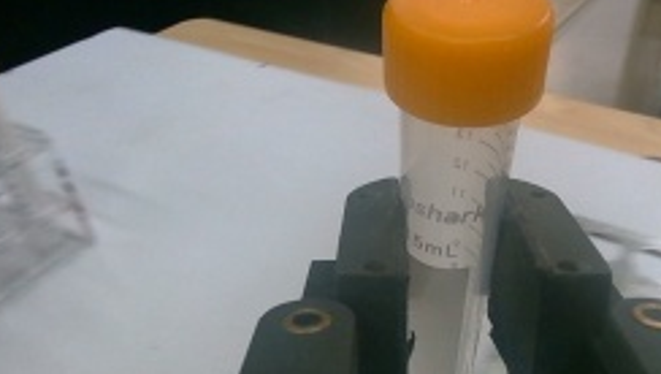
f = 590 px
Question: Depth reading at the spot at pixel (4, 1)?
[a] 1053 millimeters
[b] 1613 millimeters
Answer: [a] 1053 millimeters

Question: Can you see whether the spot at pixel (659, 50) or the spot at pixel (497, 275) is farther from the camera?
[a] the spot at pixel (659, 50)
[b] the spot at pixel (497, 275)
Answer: [a] the spot at pixel (659, 50)

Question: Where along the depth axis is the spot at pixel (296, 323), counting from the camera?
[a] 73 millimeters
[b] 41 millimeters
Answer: [a] 73 millimeters

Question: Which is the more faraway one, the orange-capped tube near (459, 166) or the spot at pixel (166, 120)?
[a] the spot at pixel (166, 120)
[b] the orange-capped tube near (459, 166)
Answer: [a] the spot at pixel (166, 120)

